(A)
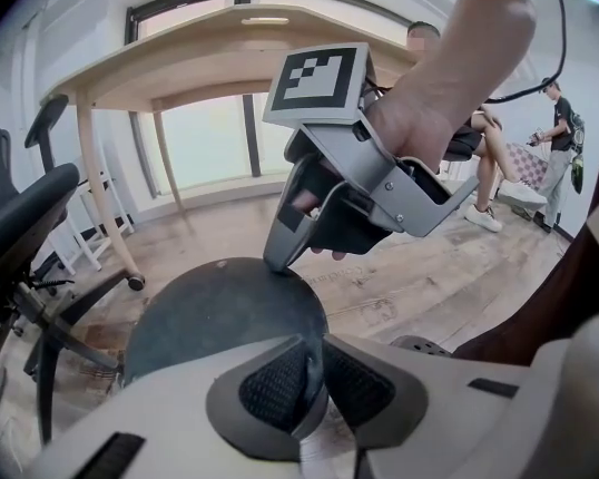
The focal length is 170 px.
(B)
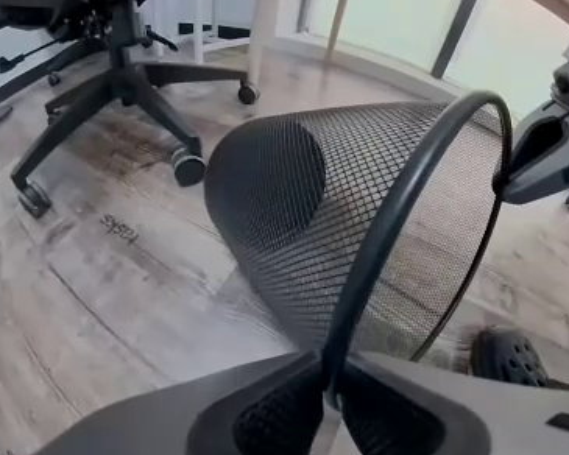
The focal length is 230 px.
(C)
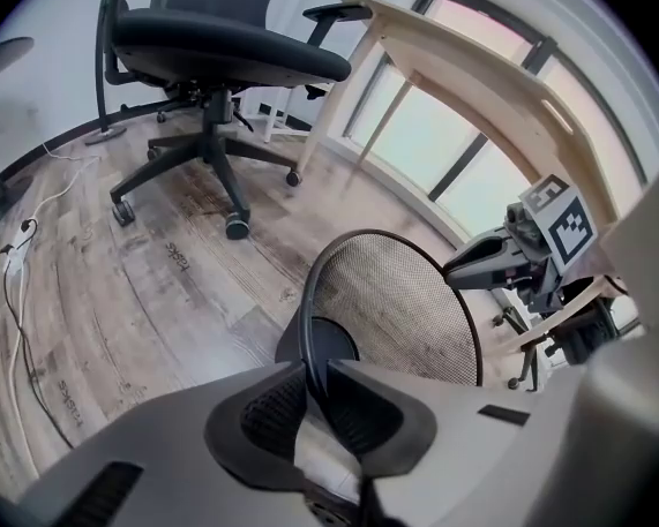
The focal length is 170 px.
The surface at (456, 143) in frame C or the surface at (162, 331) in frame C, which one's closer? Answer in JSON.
{"value": "surface at (162, 331) in frame C"}
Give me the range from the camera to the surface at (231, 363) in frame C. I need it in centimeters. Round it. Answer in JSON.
{"value_cm": 26}
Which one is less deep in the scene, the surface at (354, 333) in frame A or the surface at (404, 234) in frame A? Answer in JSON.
{"value": "surface at (354, 333) in frame A"}
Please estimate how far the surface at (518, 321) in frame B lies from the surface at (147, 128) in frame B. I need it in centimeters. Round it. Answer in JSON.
{"value_cm": 98}
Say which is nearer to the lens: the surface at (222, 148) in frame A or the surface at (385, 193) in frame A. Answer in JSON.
{"value": "surface at (385, 193) in frame A"}
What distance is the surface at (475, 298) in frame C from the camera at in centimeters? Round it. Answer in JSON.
{"value_cm": 85}
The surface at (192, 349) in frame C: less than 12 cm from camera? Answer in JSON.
{"value": false}
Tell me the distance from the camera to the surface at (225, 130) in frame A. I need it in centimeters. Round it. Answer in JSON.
{"value_cm": 121}
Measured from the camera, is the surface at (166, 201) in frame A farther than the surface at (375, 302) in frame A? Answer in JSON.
{"value": true}
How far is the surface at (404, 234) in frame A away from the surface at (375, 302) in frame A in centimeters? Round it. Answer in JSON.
{"value_cm": 45}
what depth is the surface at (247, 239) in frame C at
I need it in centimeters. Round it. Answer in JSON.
{"value_cm": 45}
